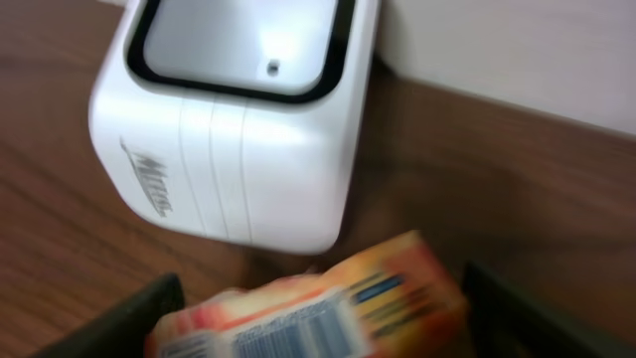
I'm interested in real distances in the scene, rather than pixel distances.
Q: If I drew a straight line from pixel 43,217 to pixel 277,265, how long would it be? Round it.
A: Around 0.11 m.
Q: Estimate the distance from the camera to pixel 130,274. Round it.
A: Around 0.13 m.
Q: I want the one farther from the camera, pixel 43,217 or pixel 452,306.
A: Pixel 43,217.
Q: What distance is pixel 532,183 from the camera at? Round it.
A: Around 0.16 m.
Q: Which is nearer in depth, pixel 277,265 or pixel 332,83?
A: Pixel 332,83.
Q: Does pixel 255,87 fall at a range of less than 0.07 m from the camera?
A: No.
